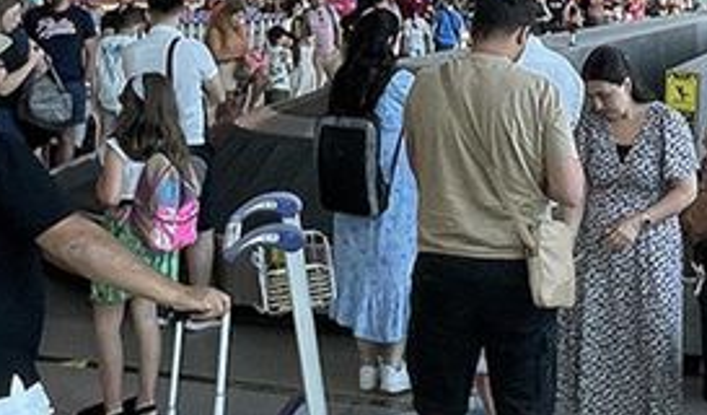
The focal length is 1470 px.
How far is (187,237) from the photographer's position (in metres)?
5.40

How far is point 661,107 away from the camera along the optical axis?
4.81m

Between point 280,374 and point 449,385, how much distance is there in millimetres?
2920

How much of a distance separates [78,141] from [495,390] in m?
9.33

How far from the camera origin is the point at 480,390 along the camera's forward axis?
513 centimetres

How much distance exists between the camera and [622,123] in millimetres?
4822

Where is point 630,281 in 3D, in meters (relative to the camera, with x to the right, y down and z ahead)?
(0.97, 0.26, 5.09)

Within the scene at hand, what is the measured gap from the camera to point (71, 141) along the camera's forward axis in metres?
12.2

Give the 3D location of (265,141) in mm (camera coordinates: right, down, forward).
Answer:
(-573, -437, 9843)

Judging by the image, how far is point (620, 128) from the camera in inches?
190

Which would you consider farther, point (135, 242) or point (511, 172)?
point (135, 242)

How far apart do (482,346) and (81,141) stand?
9500mm

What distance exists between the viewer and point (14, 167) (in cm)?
311

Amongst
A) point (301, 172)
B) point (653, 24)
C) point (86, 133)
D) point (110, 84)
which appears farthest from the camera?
point (653, 24)

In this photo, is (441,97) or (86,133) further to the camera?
(86,133)

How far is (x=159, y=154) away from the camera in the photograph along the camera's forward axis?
525cm

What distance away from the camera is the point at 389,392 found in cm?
632

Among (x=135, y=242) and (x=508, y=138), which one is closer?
(x=508, y=138)

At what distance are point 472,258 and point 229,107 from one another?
35.9ft

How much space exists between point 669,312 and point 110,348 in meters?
2.08

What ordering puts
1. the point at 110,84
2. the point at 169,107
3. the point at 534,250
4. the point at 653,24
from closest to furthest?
the point at 534,250 < the point at 169,107 < the point at 110,84 < the point at 653,24

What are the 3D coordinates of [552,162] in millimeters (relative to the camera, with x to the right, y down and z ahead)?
(520, -118, 3808)

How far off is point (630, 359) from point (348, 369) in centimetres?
201
